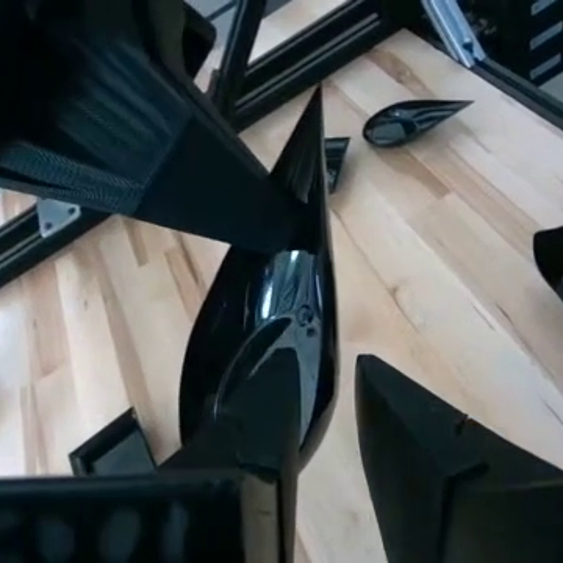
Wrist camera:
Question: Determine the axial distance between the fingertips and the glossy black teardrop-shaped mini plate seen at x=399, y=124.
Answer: ~37.2 cm.

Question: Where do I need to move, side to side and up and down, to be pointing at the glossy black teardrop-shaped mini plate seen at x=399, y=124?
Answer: 8.7 cm right, 3.7 cm up.

